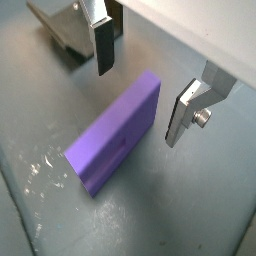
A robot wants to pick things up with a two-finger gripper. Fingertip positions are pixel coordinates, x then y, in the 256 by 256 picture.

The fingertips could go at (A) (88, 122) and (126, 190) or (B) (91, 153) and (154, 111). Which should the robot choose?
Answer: A

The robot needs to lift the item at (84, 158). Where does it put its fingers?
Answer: [[96, 115], [146, 160]]

